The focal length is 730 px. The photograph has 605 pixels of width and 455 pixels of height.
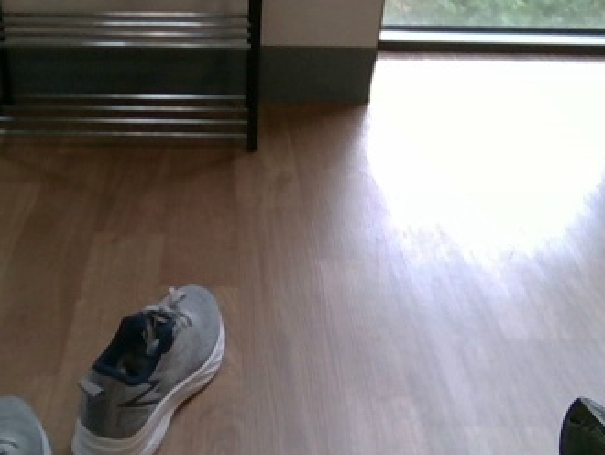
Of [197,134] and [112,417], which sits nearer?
[112,417]

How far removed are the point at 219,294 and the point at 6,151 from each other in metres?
0.553

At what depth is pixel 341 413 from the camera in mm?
781

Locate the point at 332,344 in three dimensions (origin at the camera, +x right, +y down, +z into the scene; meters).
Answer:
(0.034, 0.138, 0.874)

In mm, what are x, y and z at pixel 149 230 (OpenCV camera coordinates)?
(-224, 4, 1053)

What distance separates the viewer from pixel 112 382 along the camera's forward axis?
2.148 ft

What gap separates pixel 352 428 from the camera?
766 mm

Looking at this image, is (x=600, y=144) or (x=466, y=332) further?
(x=600, y=144)

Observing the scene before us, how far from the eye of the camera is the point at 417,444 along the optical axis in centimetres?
75.7

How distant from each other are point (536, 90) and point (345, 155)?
54.8 cm

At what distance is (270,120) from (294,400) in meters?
0.740

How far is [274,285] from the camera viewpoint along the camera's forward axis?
962mm

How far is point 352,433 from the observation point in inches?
29.86

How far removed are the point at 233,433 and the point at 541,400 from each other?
34.0 cm

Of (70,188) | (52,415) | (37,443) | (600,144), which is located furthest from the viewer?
(600,144)

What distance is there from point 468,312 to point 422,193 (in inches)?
12.35

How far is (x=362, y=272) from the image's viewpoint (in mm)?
1004

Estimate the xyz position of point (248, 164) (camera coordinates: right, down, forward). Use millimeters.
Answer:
(-94, -108, 1254)

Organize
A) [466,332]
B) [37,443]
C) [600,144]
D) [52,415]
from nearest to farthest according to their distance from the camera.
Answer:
[37,443] → [52,415] → [466,332] → [600,144]

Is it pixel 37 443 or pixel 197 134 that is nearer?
pixel 37 443

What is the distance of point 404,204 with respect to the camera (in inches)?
46.39

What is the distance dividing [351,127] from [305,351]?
65.7cm

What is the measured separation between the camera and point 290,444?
0.737 meters
